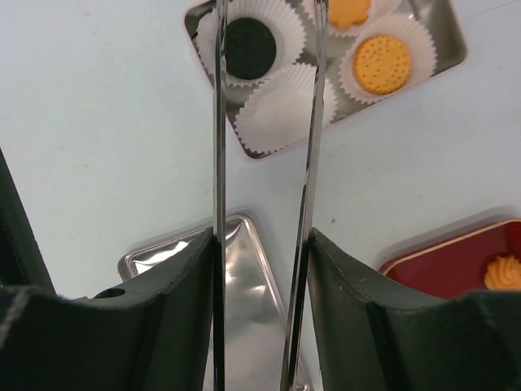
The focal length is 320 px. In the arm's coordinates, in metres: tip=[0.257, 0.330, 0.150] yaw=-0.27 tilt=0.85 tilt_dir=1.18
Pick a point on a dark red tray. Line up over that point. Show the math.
Dark red tray: pixel (448, 269)
Where the gripper would land: (243, 210)
Error right in the picture ≈ 0.196 m
Error up in the picture ≈ -0.060 m
Picture right, in the arm's axes = (cos(yaw), sin(yaw)) = (cos(-0.27), sin(-0.27)) = (0.964, -0.267)
Picture up, in the arm's axes = (-sin(yaw), cos(yaw)) = (0.267, 0.964)
Move = error right * picture right + error up * picture up = 0.196 * (0.964, -0.267) + (-0.060) * (0.267, 0.964) = (0.173, -0.110) m
New position = tip + move = (0.257, 0.330) + (0.173, -0.110) = (0.430, 0.220) m
Length of the move = sqrt(0.173^2 + (-0.110)^2) = 0.205 m
Lined up before moving (within 0.02 m)? 0.205 >= 0.02, so no
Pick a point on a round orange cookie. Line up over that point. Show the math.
Round orange cookie: pixel (383, 64)
Where the gripper would land: (243, 210)
Error right in the picture ≈ 0.117 m
Error up in the picture ≈ 0.122 m
Picture right, in the arm's axes = (cos(yaw), sin(yaw)) = (cos(-0.27), sin(-0.27)) = (0.964, -0.267)
Picture up, in the arm's axes = (-sin(yaw), cos(yaw)) = (0.267, 0.964)
Move = error right * picture right + error up * picture up = 0.117 * (0.964, -0.267) + 0.122 * (0.267, 0.964) = (0.145, 0.086) m
New position = tip + move = (0.257, 0.330) + (0.145, 0.086) = (0.402, 0.416) m
Length of the move = sqrt(0.145^2 + 0.086^2) = 0.169 m
Lined up before moving (within 0.02 m)? 0.169 >= 0.02, so no
